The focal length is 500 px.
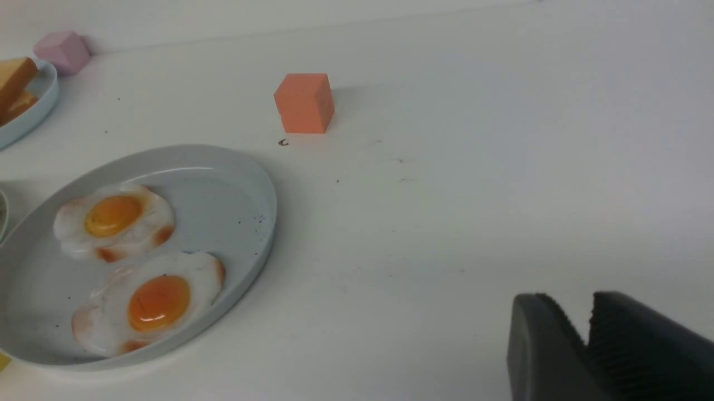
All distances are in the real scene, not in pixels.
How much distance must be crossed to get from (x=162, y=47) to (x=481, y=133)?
400mm

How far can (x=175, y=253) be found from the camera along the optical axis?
332 mm

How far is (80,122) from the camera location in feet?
1.597

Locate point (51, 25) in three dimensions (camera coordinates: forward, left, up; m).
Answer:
(0.575, 0.360, 0.210)

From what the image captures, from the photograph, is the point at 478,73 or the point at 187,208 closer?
the point at 187,208

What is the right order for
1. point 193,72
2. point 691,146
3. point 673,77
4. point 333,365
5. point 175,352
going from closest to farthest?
point 333,365 < point 175,352 < point 691,146 < point 673,77 < point 193,72

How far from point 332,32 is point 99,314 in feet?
1.241

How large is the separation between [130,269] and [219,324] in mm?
81

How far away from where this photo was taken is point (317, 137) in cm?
41.4

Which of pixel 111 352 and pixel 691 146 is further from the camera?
pixel 691 146

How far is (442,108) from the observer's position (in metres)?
0.419

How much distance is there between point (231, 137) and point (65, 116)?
7.61 inches

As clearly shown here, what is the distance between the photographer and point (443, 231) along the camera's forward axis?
321 mm

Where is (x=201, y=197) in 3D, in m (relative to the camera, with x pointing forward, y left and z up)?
(0.376, 0.124, 0.009)

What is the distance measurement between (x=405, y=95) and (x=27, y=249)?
0.310 m

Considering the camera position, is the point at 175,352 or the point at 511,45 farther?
the point at 511,45

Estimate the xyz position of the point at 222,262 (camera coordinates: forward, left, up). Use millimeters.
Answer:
(326, 94, -34)

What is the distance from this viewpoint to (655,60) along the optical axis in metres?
0.426

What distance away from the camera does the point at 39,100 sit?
483mm

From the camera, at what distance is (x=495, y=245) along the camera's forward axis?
30.7 cm

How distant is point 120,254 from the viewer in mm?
340

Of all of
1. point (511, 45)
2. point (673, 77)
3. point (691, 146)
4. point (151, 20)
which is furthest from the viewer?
point (151, 20)

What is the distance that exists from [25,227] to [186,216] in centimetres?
11.0
